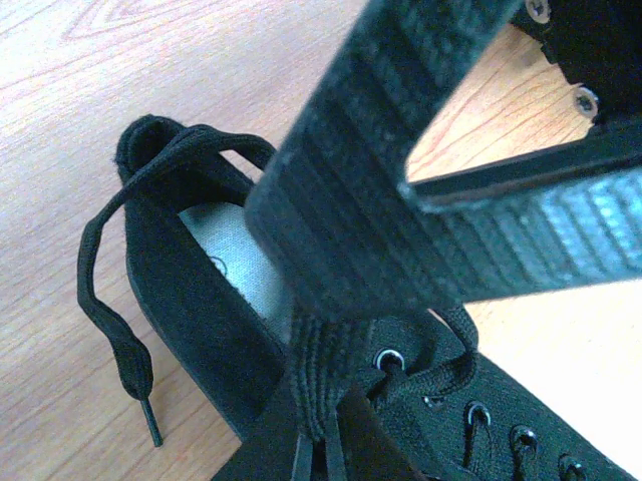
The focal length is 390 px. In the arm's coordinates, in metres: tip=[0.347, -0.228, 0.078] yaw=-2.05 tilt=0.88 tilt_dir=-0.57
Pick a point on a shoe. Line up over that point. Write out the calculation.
Shoe: pixel (211, 293)
Going straight down, the gripper lands at: (320, 383)
Error right in the image: about -0.032 m
Error up in the image: about 0.026 m
Image right, in the arm's axes = (cos(yaw), sin(yaw)) = (cos(-2.05), sin(-2.05)) = (-0.461, -0.887)
Image up, in the arm's axes = (-sin(yaw), cos(yaw)) = (0.887, -0.461)
Move = error right * image right + error up * image up = -0.032 * (-0.461, -0.887) + 0.026 * (0.887, -0.461) = (0.038, 0.016) m
Target = tip + move = (0.347, -0.228) + (0.038, 0.016) = (0.385, -0.212) m
Length of the move = sqrt(0.038^2 + 0.016^2) = 0.041 m
Lined up already (within 0.02 m)? 0.041 >= 0.02, so no
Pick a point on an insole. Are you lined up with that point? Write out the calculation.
Insole: pixel (217, 224)
Going straight down, the gripper lands at: (320, 383)
Error right in the image: about -0.036 m
Error up in the image: about 0.061 m
Image right, in the arm's axes = (cos(yaw), sin(yaw)) = (cos(-2.05), sin(-2.05)) = (-0.461, -0.887)
Image up, in the arm's axes = (-sin(yaw), cos(yaw)) = (0.887, -0.461)
Move = error right * image right + error up * image up = -0.036 * (-0.461, -0.887) + 0.061 * (0.887, -0.461) = (0.071, 0.004) m
Target = tip + move = (0.347, -0.228) + (0.071, 0.004) = (0.418, -0.224) m
Length of the move = sqrt(0.071^2 + 0.004^2) = 0.071 m
Lined up (within 0.02 m)? 0.071 >= 0.02, so no
